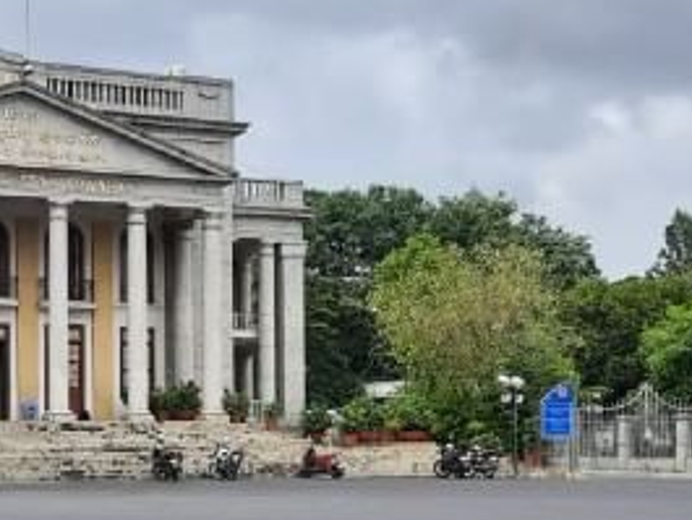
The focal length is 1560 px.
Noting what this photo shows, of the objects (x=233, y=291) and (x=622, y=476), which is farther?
(x=233, y=291)

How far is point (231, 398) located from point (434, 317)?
8498 millimetres

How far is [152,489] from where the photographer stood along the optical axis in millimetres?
27461

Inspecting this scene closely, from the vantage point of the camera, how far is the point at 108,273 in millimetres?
42099

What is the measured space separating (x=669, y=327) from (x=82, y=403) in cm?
1857

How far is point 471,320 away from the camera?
45.5 meters

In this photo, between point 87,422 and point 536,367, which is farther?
point 536,367

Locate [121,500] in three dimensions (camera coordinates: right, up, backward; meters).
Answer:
(-3.42, -3.66, -23.37)

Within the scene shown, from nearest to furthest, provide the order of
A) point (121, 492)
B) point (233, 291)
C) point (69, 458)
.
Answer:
point (121, 492)
point (69, 458)
point (233, 291)

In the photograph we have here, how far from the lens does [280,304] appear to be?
45.9 metres

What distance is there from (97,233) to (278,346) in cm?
705

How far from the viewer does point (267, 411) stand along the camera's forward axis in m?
39.8

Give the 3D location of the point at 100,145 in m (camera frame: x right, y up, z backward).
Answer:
(-6.16, 2.89, -38.96)

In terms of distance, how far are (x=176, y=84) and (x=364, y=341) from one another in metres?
19.9

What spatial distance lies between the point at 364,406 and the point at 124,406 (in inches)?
278

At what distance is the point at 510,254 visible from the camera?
49.5 meters

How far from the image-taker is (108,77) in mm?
43069

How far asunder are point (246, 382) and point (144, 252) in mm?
8511

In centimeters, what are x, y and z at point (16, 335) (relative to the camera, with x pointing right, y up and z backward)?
(-871, -198, -4065)

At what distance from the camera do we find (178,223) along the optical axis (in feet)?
140

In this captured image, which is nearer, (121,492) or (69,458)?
(121,492)

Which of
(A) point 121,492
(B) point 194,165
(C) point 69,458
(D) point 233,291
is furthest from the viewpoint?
(D) point 233,291

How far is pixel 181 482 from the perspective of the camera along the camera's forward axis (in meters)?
31.5
